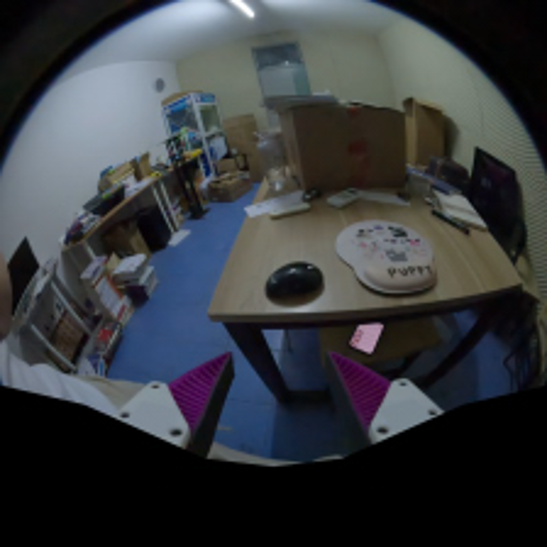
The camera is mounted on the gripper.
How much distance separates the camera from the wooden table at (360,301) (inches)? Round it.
13 in
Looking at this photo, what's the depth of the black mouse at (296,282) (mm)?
358 mm
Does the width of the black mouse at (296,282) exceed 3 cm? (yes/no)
yes
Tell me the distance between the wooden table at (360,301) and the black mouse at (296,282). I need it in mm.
112 mm
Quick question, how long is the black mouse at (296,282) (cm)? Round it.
10 cm
